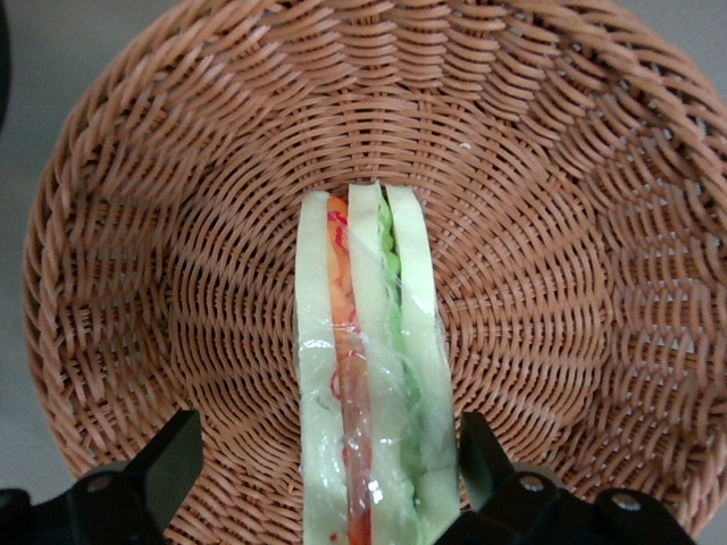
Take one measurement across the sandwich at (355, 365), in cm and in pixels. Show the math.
Real span ≈ 4.9 cm
Edge pixels: (296, 368), (445, 362)
Span in the image = √((445 − 296)² + (368 − 362)²) = 149 px
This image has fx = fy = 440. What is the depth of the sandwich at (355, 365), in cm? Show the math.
Depth = focal length × real span / span in the image = 440 × 4.9 / 149 = 14.5 cm
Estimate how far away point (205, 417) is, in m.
0.232
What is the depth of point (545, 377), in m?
0.209
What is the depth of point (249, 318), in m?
0.218
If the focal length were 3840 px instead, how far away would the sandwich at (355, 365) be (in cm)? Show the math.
Depth = focal length × real span / span in the image = 3840 × 4.9 / 149 = 126.3 cm
